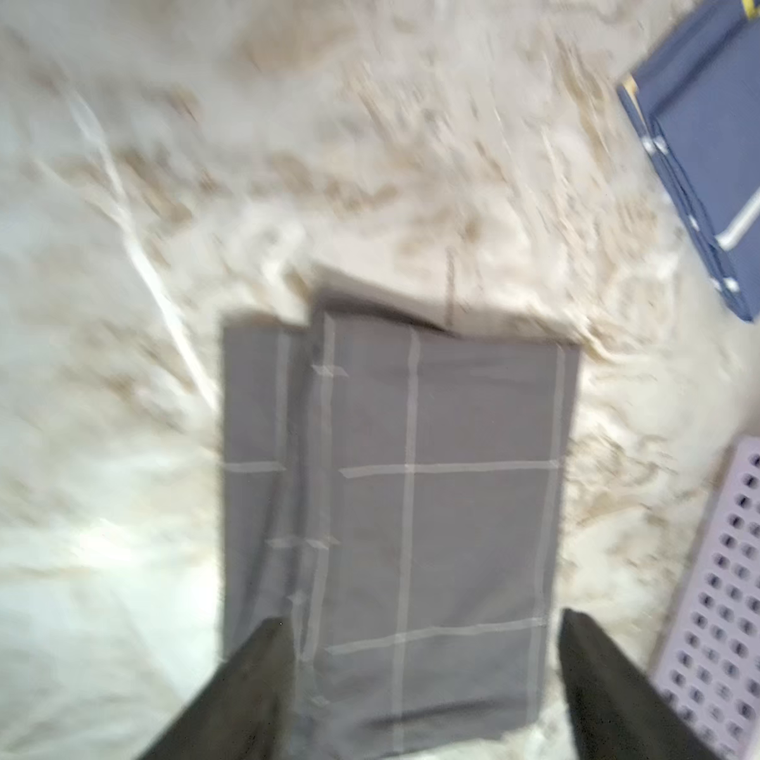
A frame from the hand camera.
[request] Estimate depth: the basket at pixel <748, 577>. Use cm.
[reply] Around 28.6 centimeters.
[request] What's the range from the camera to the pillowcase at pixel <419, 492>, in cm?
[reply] The camera is 23.8 centimeters from the pillowcase at pixel <419, 492>.
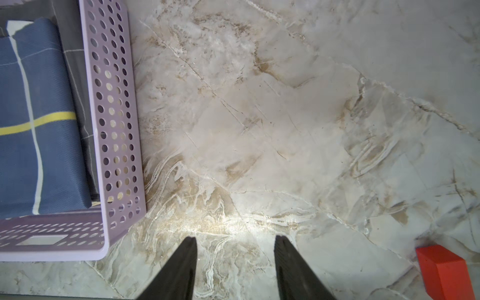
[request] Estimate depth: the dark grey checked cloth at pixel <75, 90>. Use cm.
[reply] Around 20.8 centimeters.
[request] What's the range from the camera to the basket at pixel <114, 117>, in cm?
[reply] The camera is 21.7 centimeters from the basket at pixel <114, 117>.
